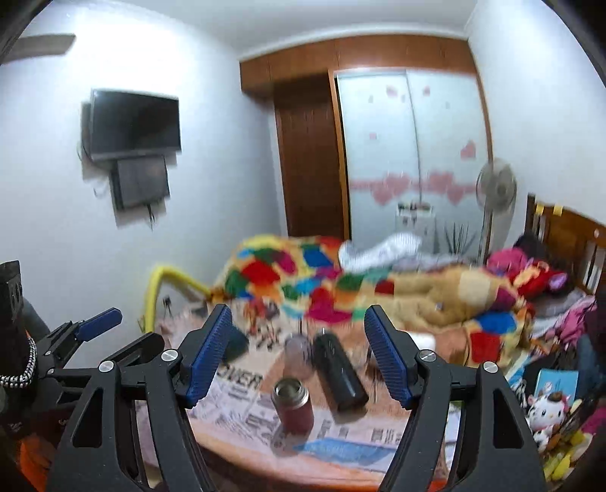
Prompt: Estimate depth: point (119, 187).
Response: 102.2 centimetres

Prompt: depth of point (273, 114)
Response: 280.0 centimetres

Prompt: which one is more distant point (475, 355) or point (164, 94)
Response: point (164, 94)

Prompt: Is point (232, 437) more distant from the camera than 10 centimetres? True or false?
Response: true

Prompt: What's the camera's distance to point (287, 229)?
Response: 329.1 centimetres

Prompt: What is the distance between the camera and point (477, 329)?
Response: 54.0 centimetres

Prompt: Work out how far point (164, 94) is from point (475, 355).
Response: 223.9 centimetres

